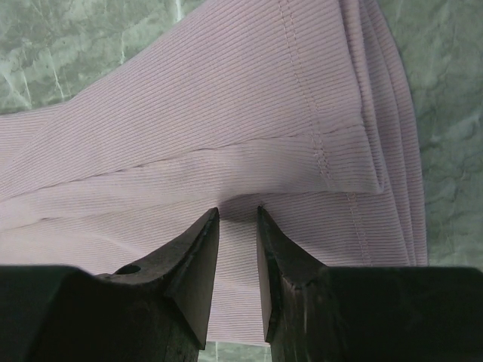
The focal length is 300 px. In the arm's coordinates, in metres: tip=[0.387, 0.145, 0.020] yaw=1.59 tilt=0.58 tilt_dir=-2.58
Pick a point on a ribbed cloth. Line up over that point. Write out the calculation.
Ribbed cloth: at (272, 103)
Where the gripper would land: (238, 213)
Error right in the picture: about 0.017 m
Error up in the picture: about 0.057 m
Picture right, in the arm's axes = (cos(yaw), sin(yaw)) = (cos(1.59), sin(1.59)) = (-0.019, 1.000)
Picture up, in the arm's axes = (-sin(yaw), cos(yaw)) = (-1.000, -0.019)
Move = error right * picture right + error up * picture up = 0.017 * (-0.019, 1.000) + 0.057 * (-1.000, -0.019) = (-0.057, 0.016) m
Goal = tip + move = (0.387, 0.145) + (-0.057, 0.016) = (0.330, 0.161) m
Length of the move = sqrt((-0.057)^2 + 0.016^2) = 0.059 m
Lined up to begin with (within 0.02 m)? 0.059 >= 0.02, so no
